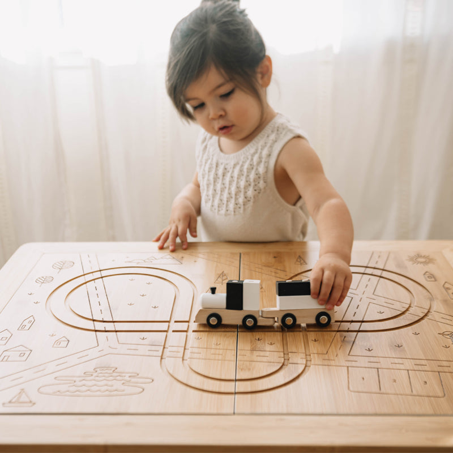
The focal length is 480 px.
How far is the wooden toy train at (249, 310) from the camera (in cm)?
66.7
